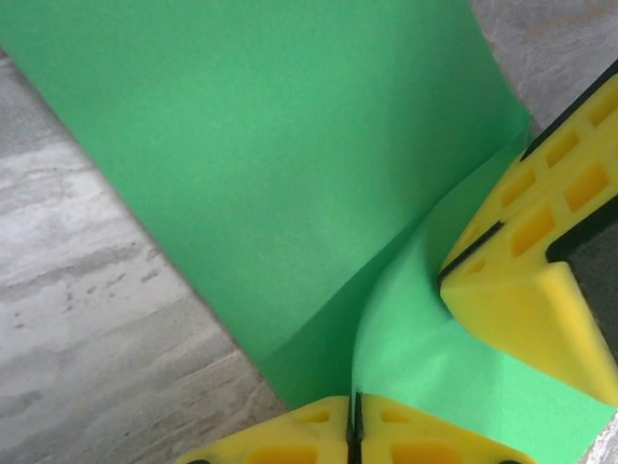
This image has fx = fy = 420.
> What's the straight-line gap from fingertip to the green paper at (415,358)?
About 20 mm
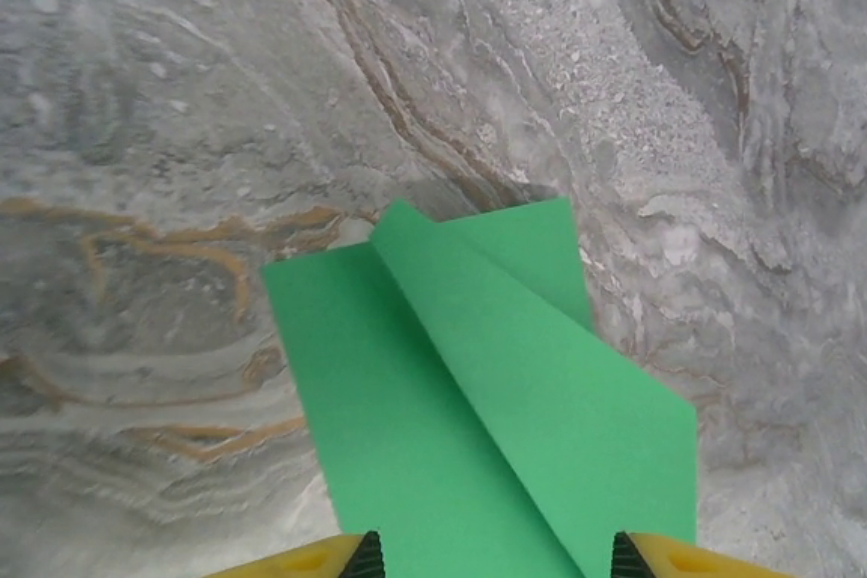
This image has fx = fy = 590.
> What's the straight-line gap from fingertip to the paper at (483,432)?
About 67 mm
